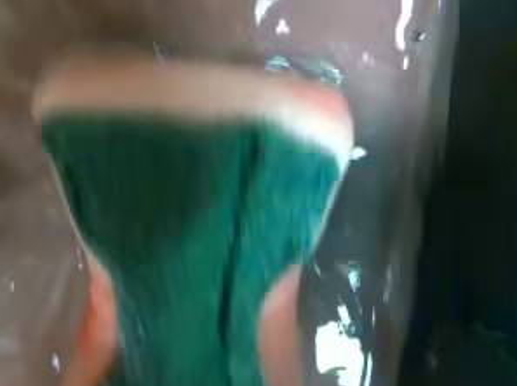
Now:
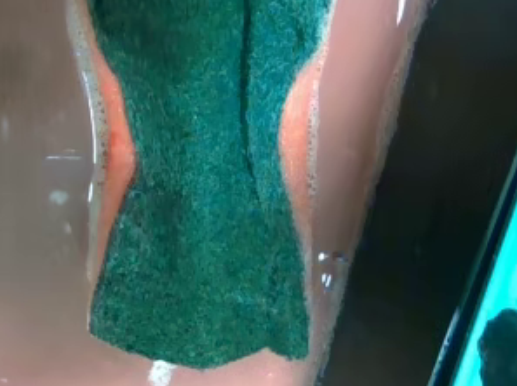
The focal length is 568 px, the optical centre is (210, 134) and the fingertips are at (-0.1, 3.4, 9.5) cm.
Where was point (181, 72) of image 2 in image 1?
[162, 293]
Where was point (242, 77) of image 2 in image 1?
[225, 290]
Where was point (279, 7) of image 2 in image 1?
[271, 222]
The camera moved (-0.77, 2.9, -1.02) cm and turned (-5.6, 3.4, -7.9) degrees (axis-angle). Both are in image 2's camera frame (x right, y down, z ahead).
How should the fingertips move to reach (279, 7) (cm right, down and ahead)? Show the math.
Same point in image 1: (271, 222)
Lens distortion: small
Without the rotation = (271, 222) rotated by (5.6, -3.4, 7.9) degrees = (228, 171)
Shift in y = 171 - 7 = 164 px
Pixels from centre = 171 - 134 = 37 px
Depth = (focal length × move down - pixels from centre × move ahead) / shift = (568 × 2.9 - 37 × (-1.02)) / 164 = (1647.2 - (-37.74)) / 164 = 1684.94 / 164 = 10.3 cm
Right of the camera = (x - centre x) × depth / focal length = (279 - 210) × 10.3 / 568 = 1.3 cm
Down from the camera = (y - centre y) × depth / focal length = (7 - 134) × 10.3 / 568 = -2.3 cm
Offset = (right, down, depth) - fingertips = (1.3, -2.3, 10.3) - (-0.1, 3.4, 9.5) = (1.4, -5.7, 0.8) cm
Is that point where the fingertips would close? no
